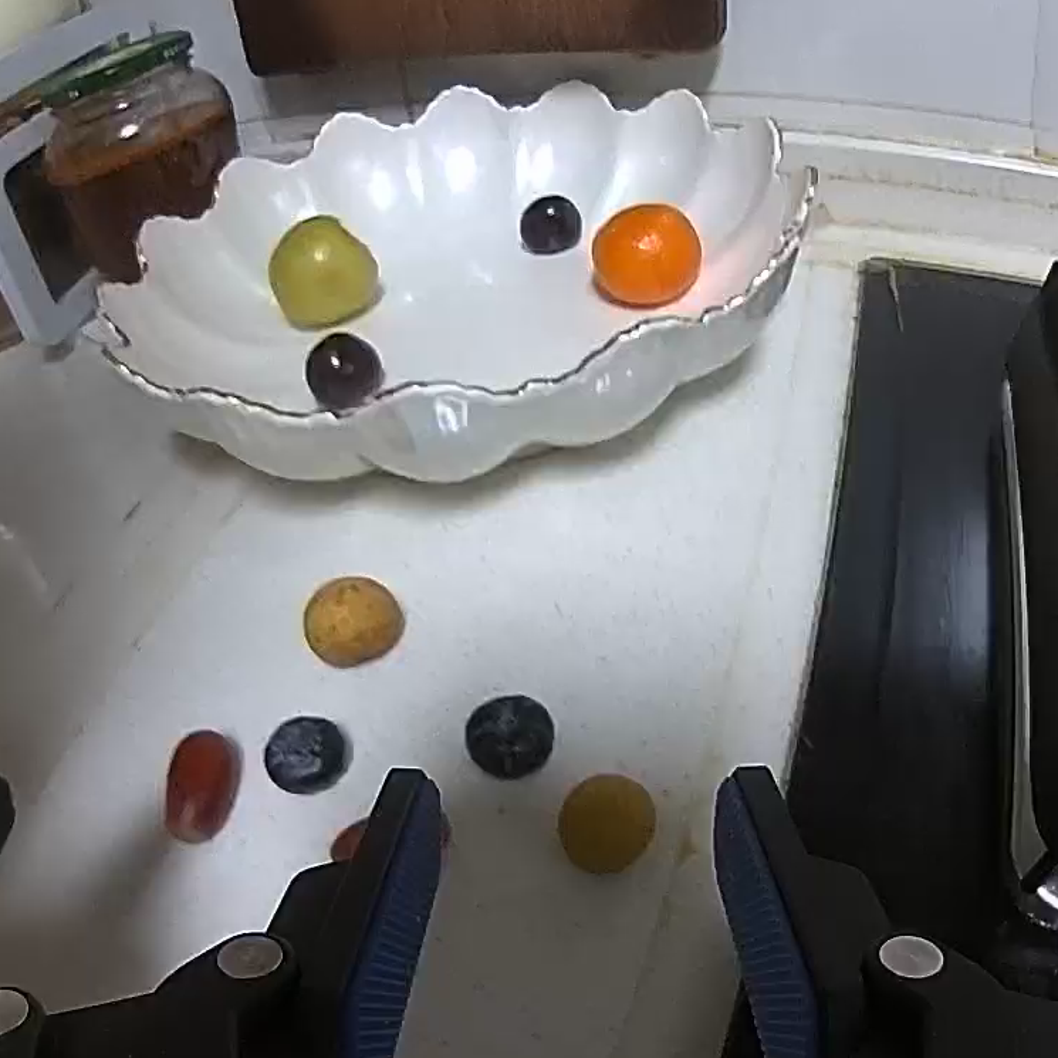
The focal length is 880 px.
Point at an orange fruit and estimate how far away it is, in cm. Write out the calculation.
Pixel: (646, 247)
Edges: (592, 263), (700, 248)
Size in the image = sqrt((700 - 592)^2 + (263 - 248)^2) = 109 px
Actual size ≈ 4.4 cm
Distance from the camera = focal length * actual size / size in the image = 880 * 4.4 / 109 = 35.5 cm
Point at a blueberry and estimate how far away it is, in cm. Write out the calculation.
Pixel: (511, 734)
Edges: (465, 737), (553, 737)
Size in the image = 553 - 465 = 88 px
Actual size ≈ 2.2 cm
Distance from the camera = focal length * actual size / size in the image = 880 * 2.2 / 88 = 22.0 cm
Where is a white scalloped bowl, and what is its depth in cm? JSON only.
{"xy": [504, 357], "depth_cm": 34.1}
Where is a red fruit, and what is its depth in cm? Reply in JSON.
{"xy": [205, 767], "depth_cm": 21.4}
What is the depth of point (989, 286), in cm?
35.1
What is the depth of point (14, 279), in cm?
37.0
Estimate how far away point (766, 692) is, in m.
0.228
